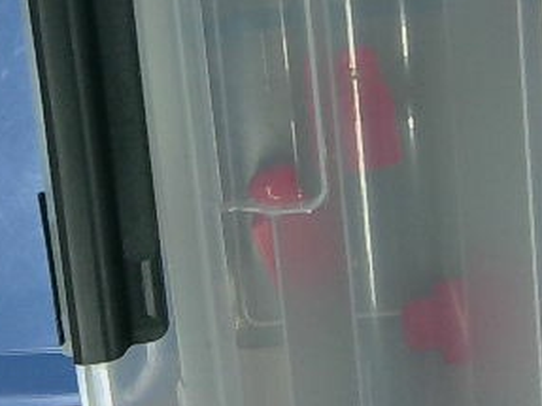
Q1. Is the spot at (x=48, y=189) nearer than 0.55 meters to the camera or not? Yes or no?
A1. yes

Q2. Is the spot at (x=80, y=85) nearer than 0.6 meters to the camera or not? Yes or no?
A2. yes

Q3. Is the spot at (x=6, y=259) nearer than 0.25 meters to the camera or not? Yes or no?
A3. no

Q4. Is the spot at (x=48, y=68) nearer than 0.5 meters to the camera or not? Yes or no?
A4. yes

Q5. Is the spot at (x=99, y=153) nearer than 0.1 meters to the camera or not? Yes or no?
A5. no

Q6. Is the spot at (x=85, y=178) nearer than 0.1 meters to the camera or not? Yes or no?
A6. no

